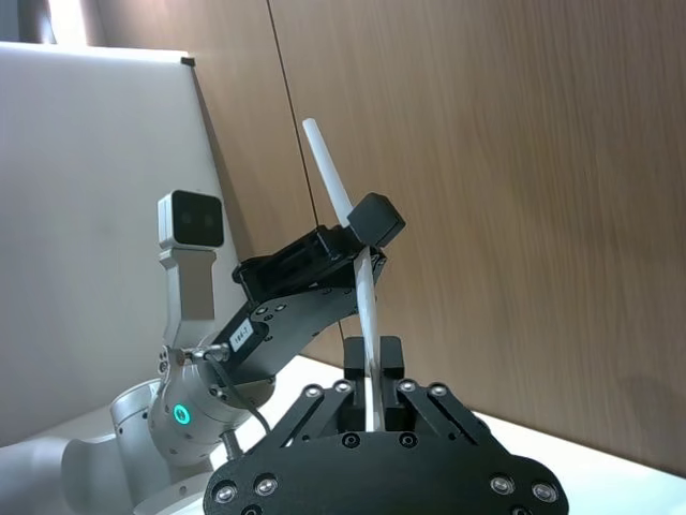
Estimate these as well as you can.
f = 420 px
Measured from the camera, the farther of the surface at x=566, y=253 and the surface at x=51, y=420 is the surface at x=51, y=420.
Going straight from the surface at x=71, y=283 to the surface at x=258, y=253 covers 0.351 meters.
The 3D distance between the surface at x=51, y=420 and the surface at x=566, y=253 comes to 0.878 meters.
